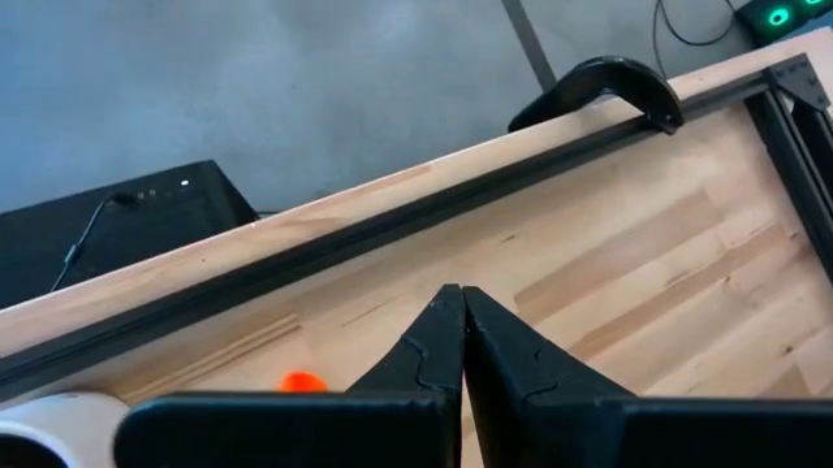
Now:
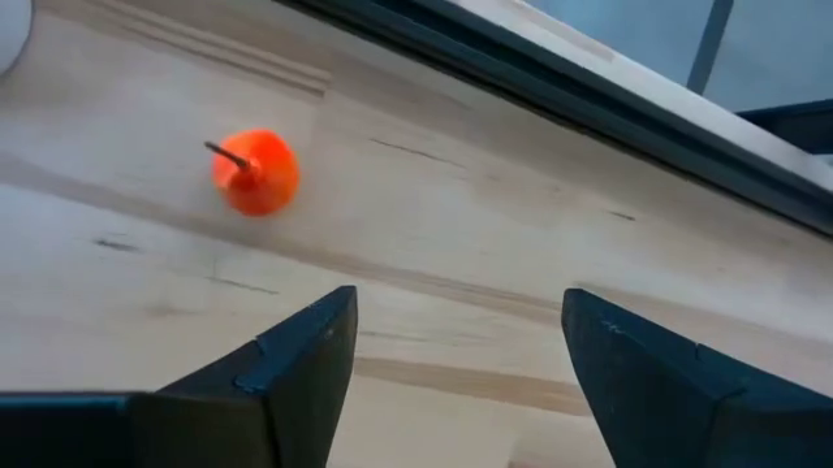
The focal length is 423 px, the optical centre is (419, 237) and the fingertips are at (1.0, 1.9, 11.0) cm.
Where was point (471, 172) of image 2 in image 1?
[405, 295]
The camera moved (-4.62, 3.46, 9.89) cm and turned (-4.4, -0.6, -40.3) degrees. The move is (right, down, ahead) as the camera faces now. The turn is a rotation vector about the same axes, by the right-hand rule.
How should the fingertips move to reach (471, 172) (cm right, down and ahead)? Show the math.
In image 1: (405, 295)
Lens distortion: small
Corrected for the turn = (405, 295) rotated by (4.4, 0.6, 40.3) degrees = (386, 244)
Shift in x = 386 − 471 = -85 px
Pixels from centre = 386 − 419 = -33 px
Depth = (focal length × move right − pixels from centre × move ahead) ÷ shift = (423 × (-4.62) − (-33) × 9.89) ÷ (-85) = (-1954.26 − (-326.37)) ÷ (-85) = -1627.89 ÷ (-85) = 19.2 cm
Right of the camera = (x − centre x) × depth ÷ focal length = (471 − 419) × 19.2 ÷ 423 = 2.4 cm
Down from the camera = (y − centre y) × depth ÷ focal length = (172 − 237) × 19.2 ÷ 423 = -3.0 cm
From the fingertips = (right, down, depth) − fingertips = (2.4, -3.0, 19.2) − (1.0, 1.9, 11.0) = (1.4, -4.9, 8.2) cm
Between the fingers? no
